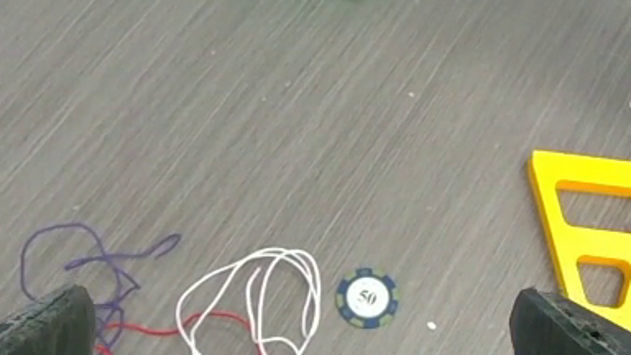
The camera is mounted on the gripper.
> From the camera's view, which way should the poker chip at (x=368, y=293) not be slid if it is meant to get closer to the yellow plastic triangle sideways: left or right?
left
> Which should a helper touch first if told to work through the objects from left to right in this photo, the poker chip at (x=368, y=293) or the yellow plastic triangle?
the poker chip
